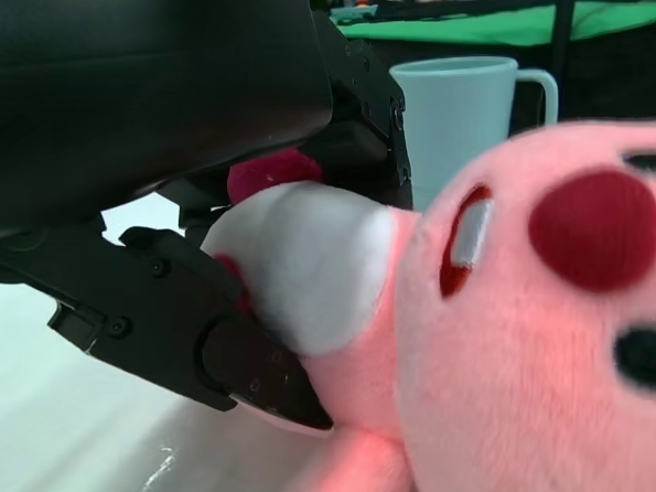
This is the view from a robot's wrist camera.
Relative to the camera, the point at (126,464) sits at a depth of 6.1 inches.
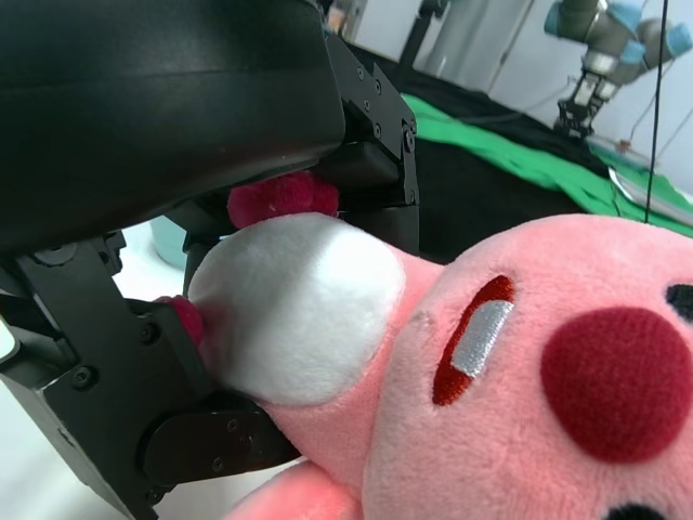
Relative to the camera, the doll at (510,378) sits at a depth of 2.9 inches.
